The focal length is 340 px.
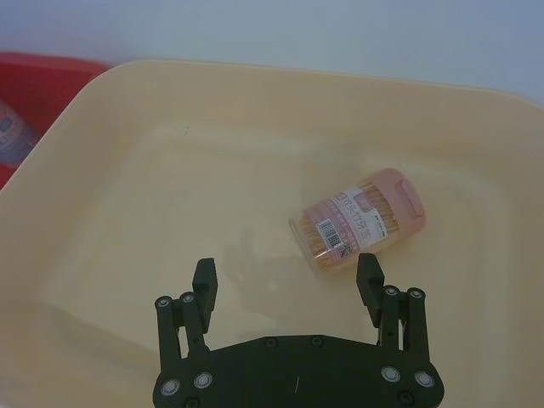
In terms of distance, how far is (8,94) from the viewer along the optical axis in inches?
13.95

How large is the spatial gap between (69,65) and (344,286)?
311mm

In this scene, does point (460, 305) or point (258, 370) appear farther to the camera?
point (460, 305)

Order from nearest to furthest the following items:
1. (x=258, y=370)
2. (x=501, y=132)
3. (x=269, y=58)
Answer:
(x=258, y=370) → (x=501, y=132) → (x=269, y=58)

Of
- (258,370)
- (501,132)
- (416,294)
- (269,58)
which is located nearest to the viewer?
(258,370)

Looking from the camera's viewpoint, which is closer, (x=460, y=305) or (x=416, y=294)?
(x=416, y=294)

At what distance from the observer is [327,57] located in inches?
9.15

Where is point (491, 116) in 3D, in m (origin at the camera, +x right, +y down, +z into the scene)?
(0.134, -0.054, 0.203)

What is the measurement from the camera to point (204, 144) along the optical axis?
317 mm

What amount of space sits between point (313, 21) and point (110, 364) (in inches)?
10.61

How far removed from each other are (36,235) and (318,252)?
21.2cm

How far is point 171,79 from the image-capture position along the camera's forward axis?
27.7cm

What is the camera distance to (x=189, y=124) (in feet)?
1.05

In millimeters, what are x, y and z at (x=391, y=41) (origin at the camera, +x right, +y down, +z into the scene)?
(74, -103, 209)

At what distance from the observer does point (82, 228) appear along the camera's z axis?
0.28 m

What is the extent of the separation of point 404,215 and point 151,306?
0.635 feet

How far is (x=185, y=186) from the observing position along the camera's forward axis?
0.976 ft

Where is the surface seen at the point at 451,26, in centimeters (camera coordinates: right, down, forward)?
(10.3, -10.2, 19.1)

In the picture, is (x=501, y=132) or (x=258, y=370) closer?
(x=258, y=370)

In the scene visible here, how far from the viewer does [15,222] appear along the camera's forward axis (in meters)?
0.24

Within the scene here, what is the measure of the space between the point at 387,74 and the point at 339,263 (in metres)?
0.13

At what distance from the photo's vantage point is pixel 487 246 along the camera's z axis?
0.751ft

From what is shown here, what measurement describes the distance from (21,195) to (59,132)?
5.6cm
